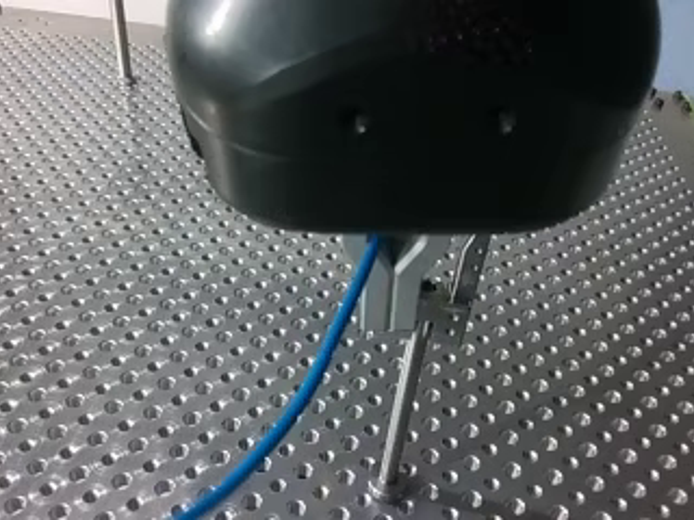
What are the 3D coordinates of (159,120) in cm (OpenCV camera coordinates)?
(-16.5, -12.3, 58.3)

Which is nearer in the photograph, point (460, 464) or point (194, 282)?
point (460, 464)

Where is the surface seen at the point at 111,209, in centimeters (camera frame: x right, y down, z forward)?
(-16.8, -3.6, 47.1)

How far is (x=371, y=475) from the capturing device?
31.1 cm

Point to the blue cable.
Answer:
(309, 391)

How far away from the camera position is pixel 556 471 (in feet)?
1.063

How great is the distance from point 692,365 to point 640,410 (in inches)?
2.34

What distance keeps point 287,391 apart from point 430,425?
0.255ft

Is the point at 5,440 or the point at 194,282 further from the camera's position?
the point at 194,282

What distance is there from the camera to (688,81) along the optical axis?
762 mm

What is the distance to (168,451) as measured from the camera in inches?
12.31

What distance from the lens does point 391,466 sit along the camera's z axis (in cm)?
29.4

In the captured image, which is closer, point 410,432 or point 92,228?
point 410,432

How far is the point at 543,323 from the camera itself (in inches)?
16.17

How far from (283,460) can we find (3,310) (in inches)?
7.53

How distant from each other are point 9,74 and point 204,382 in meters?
0.441

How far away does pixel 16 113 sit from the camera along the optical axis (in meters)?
0.567

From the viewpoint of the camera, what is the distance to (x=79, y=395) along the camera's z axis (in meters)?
0.335

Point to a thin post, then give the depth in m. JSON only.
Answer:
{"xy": [402, 417], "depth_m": 0.273}
